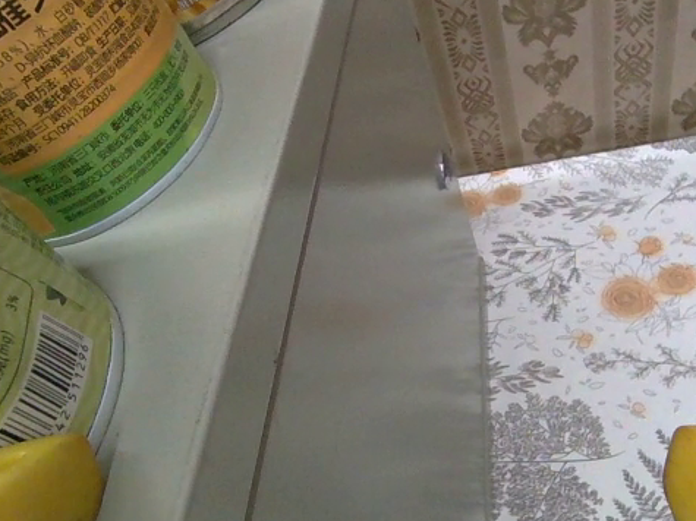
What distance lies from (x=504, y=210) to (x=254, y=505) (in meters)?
0.49

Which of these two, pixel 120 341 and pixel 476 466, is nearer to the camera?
pixel 120 341

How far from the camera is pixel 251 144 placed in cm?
14.4

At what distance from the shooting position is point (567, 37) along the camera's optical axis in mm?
480

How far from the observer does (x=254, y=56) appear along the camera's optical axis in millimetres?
171

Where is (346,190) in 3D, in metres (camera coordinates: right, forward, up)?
(0.000, 0.174, 0.021)

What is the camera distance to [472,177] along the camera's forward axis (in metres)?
0.59

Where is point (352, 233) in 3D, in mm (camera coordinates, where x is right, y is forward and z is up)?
(1, 175, 8)

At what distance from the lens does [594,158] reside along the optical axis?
1.809ft

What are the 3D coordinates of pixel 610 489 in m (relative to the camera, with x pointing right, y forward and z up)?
(0.177, 0.381, -0.155)

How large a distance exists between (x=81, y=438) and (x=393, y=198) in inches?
6.25

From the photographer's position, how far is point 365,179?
195 mm

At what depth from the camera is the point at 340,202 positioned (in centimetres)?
16.7

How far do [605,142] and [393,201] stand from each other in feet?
1.40

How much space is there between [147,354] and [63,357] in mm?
16

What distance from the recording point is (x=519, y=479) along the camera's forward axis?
40.5 cm

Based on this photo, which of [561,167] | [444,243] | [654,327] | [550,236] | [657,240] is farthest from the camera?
[561,167]

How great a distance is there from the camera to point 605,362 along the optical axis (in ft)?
1.42

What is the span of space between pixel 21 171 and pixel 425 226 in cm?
19.6

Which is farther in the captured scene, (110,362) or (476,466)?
(476,466)

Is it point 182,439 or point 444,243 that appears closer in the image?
point 182,439

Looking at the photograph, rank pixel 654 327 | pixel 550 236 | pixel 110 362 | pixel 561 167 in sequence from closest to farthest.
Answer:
1. pixel 110 362
2. pixel 654 327
3. pixel 550 236
4. pixel 561 167

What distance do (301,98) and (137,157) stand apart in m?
0.04
